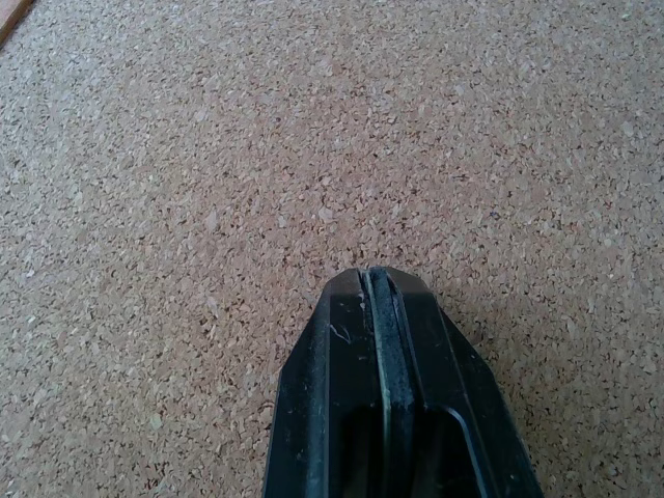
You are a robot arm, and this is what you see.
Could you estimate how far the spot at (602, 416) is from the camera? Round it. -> Its depth is about 9 cm.
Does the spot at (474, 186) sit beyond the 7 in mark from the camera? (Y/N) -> N
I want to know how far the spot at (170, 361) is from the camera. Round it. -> That's 10 cm.
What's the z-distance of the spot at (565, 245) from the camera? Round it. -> That's 10 cm.
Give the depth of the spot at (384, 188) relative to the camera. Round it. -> Approximately 12 cm.
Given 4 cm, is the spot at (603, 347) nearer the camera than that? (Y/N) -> N
